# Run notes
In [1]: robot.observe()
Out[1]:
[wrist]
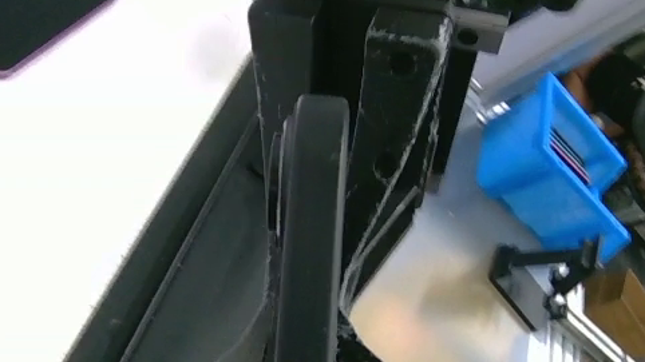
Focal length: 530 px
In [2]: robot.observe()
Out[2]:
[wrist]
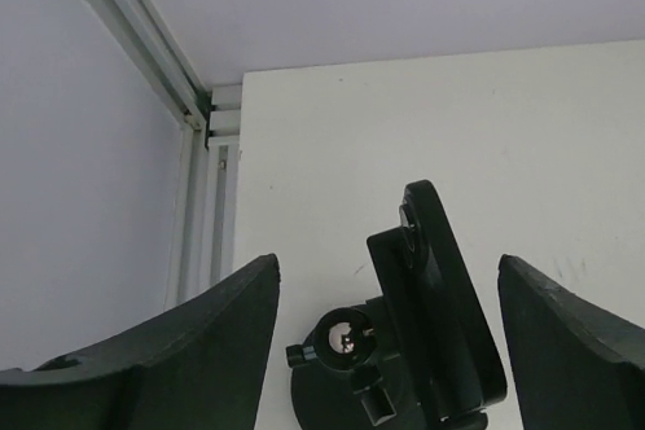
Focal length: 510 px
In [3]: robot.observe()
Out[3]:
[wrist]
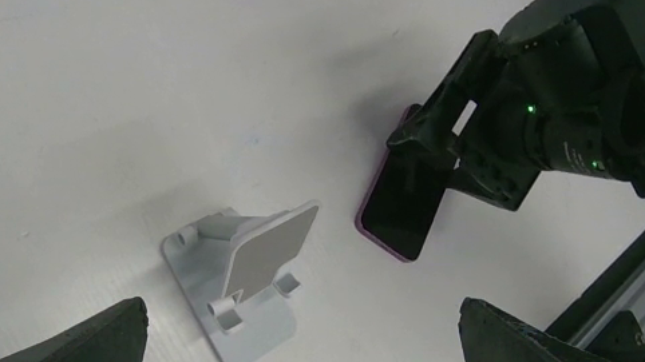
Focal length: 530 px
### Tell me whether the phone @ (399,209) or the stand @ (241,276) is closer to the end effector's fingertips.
closer: the stand

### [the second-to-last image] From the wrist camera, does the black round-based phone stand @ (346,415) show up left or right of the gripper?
It's left for the black round-based phone stand @ (346,415).

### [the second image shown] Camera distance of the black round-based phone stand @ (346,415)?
I'd say 352 mm.

